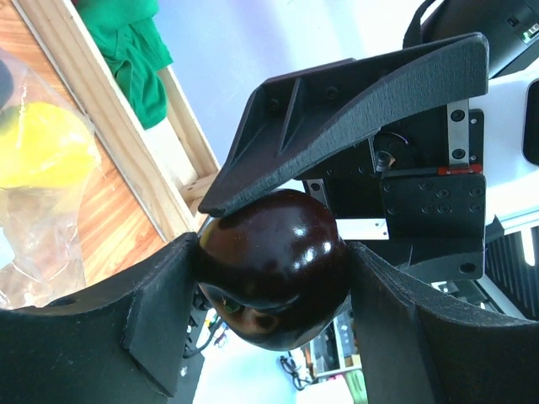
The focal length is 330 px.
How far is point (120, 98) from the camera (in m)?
0.393
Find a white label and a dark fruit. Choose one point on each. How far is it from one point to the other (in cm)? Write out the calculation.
White label: at (6, 252), depth ~ 17.2 cm
Dark fruit: at (272, 269), depth ~ 10.6 cm
Difference across the image ~ 14.1 cm
Depth difference = 17.2 - 10.6 = 6.6 cm
Distance = sqrt(difference across the image**2 + depth difference**2) = sqrt(14.1**2 + 6.6**2) = 15.6 cm
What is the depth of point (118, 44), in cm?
43.5
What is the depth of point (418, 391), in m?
0.072
